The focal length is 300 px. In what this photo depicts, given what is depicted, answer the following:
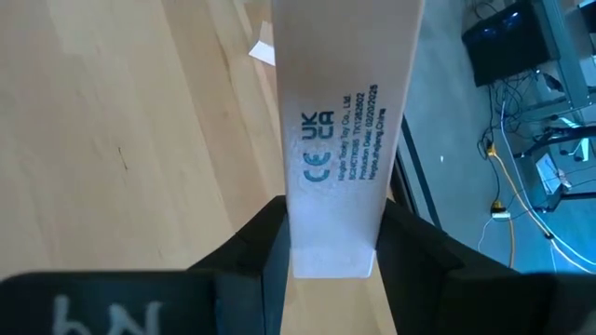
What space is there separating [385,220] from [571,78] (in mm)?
2968

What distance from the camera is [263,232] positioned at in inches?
3.11

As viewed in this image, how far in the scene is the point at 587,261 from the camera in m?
3.121

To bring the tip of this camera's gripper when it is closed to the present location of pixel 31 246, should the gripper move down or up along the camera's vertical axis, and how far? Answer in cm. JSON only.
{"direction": "down", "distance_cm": 4.1}

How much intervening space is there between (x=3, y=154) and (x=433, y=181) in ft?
6.629

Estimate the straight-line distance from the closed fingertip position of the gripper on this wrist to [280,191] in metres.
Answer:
0.236

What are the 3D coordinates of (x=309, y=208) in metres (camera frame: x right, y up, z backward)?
(0.003, -0.013, -0.089)

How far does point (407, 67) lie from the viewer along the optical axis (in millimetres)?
65

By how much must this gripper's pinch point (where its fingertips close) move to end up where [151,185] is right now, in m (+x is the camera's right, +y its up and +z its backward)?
(-0.142, 0.000, -0.161)

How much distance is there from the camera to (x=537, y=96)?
2.750 meters

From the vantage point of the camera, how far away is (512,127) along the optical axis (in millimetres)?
2732

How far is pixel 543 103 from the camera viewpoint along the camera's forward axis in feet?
8.542

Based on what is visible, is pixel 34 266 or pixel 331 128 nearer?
pixel 331 128

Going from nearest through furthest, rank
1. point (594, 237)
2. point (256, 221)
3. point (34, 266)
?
point (256, 221)
point (34, 266)
point (594, 237)

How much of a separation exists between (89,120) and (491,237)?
2609 mm

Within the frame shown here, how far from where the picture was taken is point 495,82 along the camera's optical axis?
8.578 ft

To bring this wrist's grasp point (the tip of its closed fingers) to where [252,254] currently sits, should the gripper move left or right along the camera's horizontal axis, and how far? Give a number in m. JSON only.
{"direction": "left", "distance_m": 0.021}

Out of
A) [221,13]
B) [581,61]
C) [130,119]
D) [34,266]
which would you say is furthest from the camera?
[581,61]

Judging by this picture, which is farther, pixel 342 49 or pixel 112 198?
pixel 112 198

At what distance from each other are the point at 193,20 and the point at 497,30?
276.2 centimetres

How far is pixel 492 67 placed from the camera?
2.399m

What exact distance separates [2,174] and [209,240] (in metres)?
0.162

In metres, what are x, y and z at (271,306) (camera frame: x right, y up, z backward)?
(-0.007, -0.037, -0.079)

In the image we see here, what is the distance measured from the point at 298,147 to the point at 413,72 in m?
2.173

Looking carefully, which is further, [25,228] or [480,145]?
[480,145]

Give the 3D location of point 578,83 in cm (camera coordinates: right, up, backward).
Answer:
(205.5, 60.0, -218.0)

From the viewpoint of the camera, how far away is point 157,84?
11.35 inches
